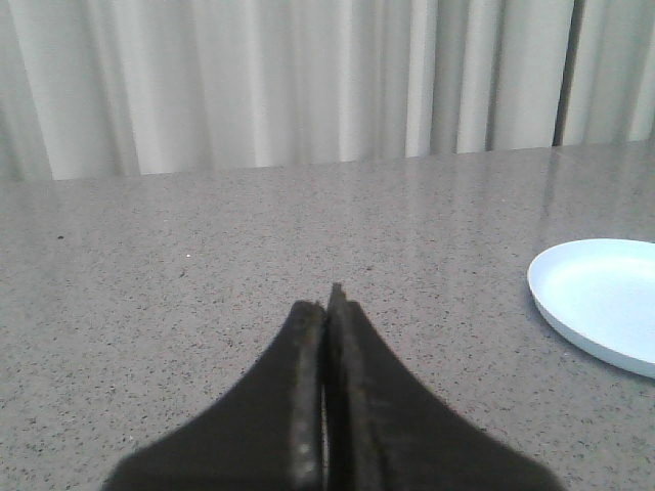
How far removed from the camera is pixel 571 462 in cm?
28.4

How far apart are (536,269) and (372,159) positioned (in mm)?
408

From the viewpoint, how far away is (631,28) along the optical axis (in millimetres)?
771

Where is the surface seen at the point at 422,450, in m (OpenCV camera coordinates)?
(0.012, 0.029, 0.064)

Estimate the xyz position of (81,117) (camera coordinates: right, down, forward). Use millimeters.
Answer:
(-358, -153, 732)

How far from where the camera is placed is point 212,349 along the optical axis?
1.259ft

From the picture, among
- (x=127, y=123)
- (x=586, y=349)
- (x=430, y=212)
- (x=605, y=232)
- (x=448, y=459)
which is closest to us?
(x=448, y=459)

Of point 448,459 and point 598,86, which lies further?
point 598,86

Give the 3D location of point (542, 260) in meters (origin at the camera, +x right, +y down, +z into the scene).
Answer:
(0.192, 0.034, 0.451)

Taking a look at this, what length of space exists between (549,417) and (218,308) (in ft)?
0.868

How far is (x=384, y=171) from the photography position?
74.4cm

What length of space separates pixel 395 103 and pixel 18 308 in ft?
1.857

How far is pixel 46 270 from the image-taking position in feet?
1.661

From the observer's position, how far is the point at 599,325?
38.9cm

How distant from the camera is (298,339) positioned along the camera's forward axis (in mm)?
98

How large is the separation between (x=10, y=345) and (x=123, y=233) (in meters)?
0.198

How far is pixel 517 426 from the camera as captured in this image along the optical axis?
30.9 cm

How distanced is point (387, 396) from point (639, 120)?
0.915 metres

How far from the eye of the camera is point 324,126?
78.1cm

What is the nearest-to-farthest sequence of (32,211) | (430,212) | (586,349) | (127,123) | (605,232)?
(586,349)
(605,232)
(430,212)
(32,211)
(127,123)

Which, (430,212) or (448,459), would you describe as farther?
(430,212)

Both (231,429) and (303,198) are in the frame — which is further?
(303,198)

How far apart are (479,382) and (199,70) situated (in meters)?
0.590
